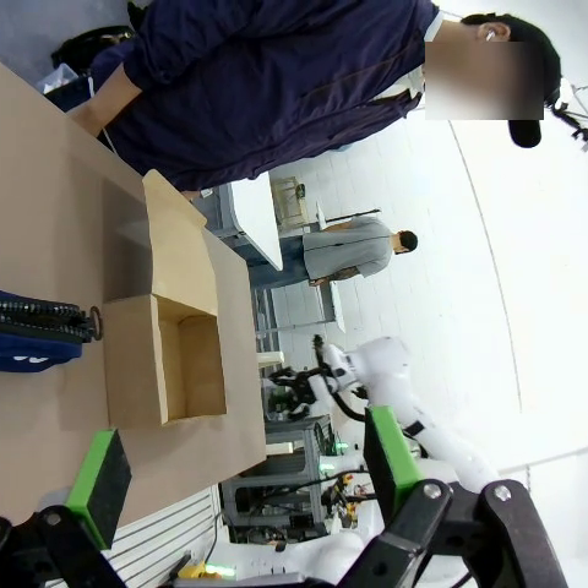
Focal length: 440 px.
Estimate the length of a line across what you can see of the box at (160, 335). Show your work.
Actual size ≈ 40.9 cm
Edge pixels: (147, 174), (168, 423)
Size in the image = √((168 − 147)² + (423 − 174)²) = 250 px
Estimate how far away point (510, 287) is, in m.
3.780
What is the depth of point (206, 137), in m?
0.794
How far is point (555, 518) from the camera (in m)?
3.103
